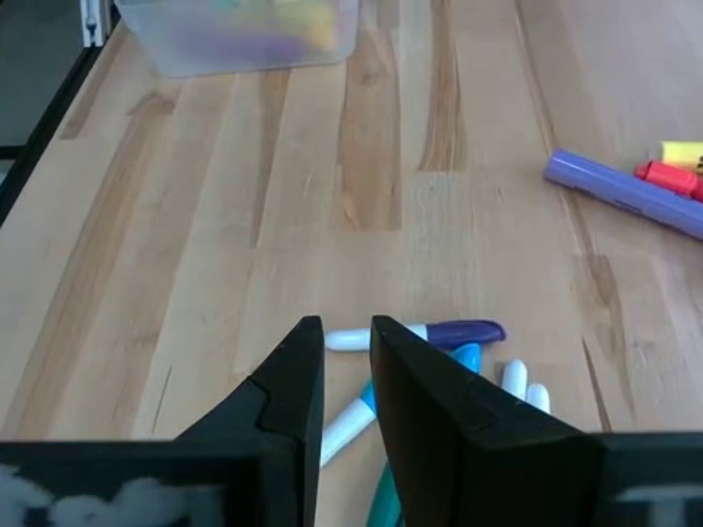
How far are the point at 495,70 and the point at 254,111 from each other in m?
0.18

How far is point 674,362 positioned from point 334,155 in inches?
8.69

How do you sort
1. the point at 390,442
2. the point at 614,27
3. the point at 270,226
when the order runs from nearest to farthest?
1. the point at 390,442
2. the point at 270,226
3. the point at 614,27

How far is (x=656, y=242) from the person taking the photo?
27.4cm

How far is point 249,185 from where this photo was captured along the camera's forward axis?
31.6 cm

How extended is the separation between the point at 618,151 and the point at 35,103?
2.01 metres

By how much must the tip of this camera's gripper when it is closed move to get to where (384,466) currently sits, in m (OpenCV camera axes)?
(0.014, 0.071, 0.104)

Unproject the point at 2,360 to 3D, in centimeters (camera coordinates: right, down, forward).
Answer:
(-19.8, 5.5, 25.2)

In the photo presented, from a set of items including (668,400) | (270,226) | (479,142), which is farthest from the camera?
(479,142)

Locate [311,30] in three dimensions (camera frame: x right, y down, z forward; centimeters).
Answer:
(-3.1, -17.6, 35.7)

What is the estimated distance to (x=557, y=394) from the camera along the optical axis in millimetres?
230

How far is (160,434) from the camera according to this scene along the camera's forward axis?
0.745ft

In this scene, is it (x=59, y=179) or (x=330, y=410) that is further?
(x=59, y=179)

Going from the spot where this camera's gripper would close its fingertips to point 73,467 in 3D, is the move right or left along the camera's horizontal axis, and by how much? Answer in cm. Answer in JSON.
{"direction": "left", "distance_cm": 2.1}

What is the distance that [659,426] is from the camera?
8.68 inches

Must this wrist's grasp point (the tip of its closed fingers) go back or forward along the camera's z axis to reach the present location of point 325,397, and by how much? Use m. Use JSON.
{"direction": "forward", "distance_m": 0.124}

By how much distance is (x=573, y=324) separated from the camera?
0.818 ft

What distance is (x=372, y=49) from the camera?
15.46 inches

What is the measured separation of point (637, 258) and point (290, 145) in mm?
221

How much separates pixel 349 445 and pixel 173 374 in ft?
0.32

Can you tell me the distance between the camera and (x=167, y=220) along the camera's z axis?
30.4 centimetres

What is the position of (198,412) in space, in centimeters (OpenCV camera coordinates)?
(-7.6, 7.4, 23.2)

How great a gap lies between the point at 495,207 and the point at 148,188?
0.23m

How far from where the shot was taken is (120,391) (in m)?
0.24

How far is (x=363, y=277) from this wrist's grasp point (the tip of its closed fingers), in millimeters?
162

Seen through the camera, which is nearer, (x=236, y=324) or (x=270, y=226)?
(x=236, y=324)

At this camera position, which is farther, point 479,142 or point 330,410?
point 479,142
